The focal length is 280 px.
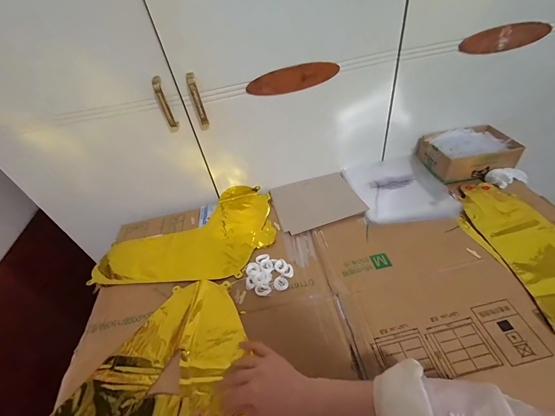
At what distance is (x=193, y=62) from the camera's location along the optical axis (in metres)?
0.642

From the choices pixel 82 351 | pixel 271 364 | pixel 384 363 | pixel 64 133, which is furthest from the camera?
pixel 64 133

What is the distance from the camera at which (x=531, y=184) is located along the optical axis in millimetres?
1616

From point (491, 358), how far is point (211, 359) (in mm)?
436

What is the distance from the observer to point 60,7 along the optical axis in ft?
1.650

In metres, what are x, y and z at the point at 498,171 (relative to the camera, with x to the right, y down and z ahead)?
(0.539, -0.090, 0.677)

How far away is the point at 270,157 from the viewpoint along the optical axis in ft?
2.232

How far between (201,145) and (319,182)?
32.9 cm

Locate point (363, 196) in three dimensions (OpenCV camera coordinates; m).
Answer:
(0.247, -0.033, 0.797)

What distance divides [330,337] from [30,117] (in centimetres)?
74.5

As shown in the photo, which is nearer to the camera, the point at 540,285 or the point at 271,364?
the point at 271,364

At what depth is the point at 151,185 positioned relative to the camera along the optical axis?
70.5 cm

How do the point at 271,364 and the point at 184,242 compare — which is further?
the point at 184,242

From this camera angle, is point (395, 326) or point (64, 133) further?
point (64, 133)

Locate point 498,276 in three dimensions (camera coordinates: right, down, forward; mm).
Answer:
(407, 127, 511)

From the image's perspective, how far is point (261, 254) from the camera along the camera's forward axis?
1.962 ft

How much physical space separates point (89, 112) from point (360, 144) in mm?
640

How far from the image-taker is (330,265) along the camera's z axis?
1.849 feet

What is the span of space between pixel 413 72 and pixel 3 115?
945mm

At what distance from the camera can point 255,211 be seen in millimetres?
713

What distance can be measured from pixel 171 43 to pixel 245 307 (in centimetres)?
59.3

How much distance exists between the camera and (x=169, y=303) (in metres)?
0.542

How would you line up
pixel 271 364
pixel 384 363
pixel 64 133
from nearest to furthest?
1. pixel 271 364
2. pixel 384 363
3. pixel 64 133
